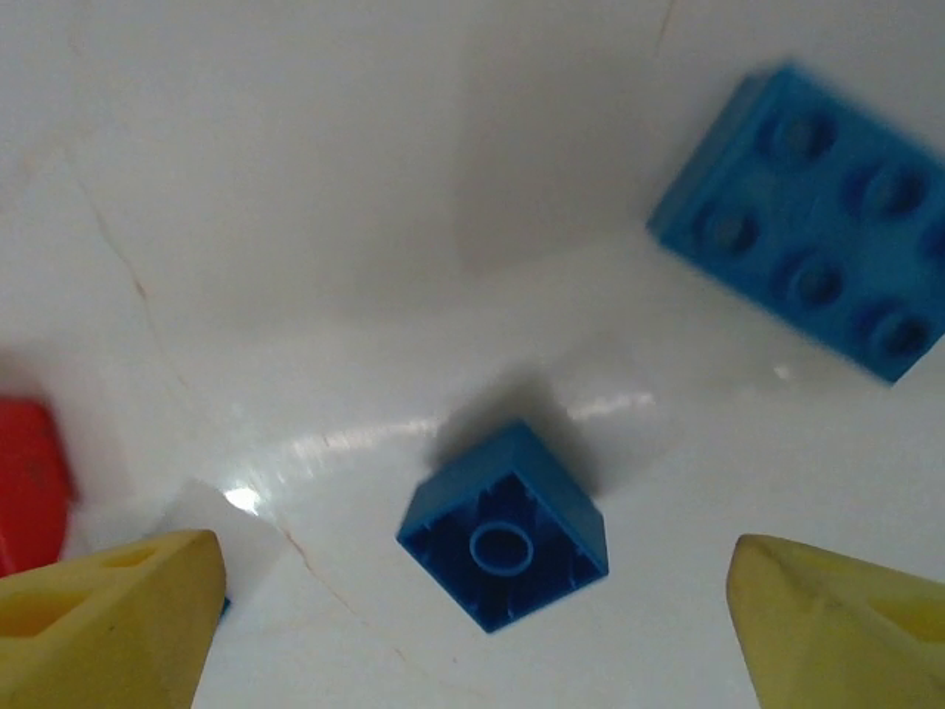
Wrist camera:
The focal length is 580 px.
Turn the picture upside down. Is the blue lego brick @ x=802, y=203 now to the left or right of the square blue plastic brick @ x=507, y=532?
=> left
Should a gripper that must stay clear of the square blue plastic brick @ x=507, y=532 avoid moving right from the blue lego brick @ x=802, y=203, as seen by the camera?
=> no
